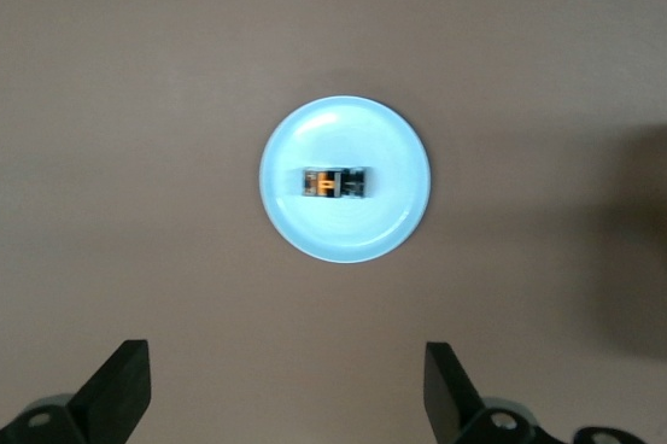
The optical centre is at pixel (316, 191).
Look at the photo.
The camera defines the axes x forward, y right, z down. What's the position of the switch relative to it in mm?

498, 21, -6

